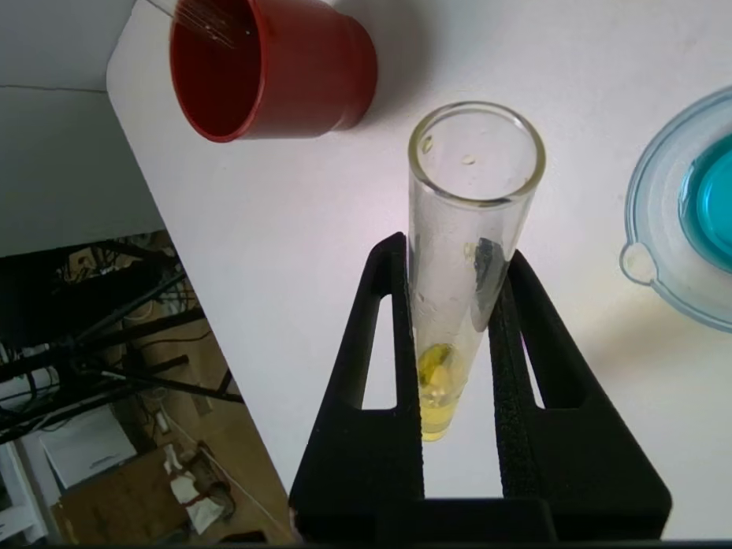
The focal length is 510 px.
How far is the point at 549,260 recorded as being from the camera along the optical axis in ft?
0.856

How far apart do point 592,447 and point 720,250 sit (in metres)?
0.182

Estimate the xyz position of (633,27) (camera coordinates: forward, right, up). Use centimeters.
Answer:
(21.4, 11.8, 10.9)

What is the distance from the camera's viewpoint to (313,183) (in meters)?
0.365

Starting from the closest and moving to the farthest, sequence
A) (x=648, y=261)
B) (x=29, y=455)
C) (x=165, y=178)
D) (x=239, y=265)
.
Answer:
(x=648, y=261), (x=239, y=265), (x=165, y=178), (x=29, y=455)

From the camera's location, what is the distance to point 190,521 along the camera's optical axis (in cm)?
224.4

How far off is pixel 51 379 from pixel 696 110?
249.6 centimetres

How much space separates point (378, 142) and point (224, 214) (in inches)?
7.13

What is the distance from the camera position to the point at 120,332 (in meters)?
1.414

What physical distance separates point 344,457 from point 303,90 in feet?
0.729

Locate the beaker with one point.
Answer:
(652, 203)

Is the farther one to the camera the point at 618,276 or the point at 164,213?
the point at 164,213

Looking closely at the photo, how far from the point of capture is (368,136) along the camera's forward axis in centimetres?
32.4

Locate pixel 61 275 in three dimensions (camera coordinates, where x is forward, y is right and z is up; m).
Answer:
(1.670, -0.959, -0.002)

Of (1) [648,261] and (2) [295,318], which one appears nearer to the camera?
(1) [648,261]

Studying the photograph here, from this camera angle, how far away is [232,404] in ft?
6.909

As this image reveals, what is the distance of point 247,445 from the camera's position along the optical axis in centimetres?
208.6

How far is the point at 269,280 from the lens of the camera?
1.385ft

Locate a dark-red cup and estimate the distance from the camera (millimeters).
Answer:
(275,65), 239 millimeters
